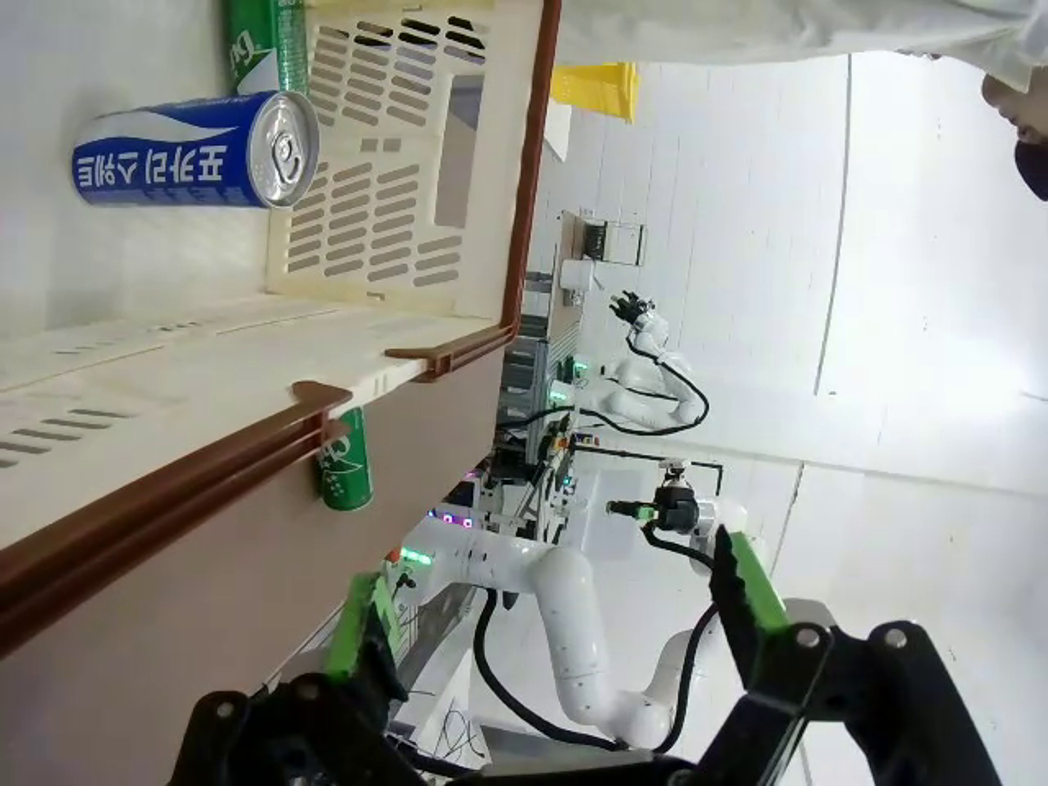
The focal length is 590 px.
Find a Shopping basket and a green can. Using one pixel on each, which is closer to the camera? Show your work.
Shopping basket: at (411, 179), depth ≈ 38.6 cm
Green can: at (343, 462), depth ≈ 53.0 cm
Compare the depths: 38.6 < 53.0
Answer: Shopping basket
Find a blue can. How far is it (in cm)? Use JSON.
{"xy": [192, 151], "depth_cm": 21.0}
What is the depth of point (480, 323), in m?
0.38
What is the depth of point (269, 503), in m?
0.49
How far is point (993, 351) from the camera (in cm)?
326.2
